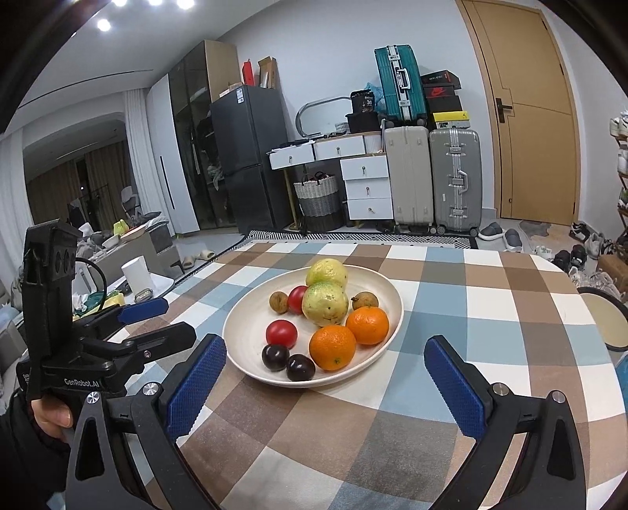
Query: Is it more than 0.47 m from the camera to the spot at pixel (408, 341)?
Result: Nope.
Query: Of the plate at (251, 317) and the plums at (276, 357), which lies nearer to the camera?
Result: The nearer one is the plums.
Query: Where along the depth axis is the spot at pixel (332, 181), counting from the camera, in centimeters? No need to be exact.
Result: Roughly 200 cm from the viewpoint.
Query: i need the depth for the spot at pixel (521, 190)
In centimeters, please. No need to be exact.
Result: Roughly 161 cm.
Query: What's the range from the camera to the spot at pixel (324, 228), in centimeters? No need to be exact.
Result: Approximately 215 cm.
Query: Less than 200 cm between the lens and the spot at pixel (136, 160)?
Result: Nope.
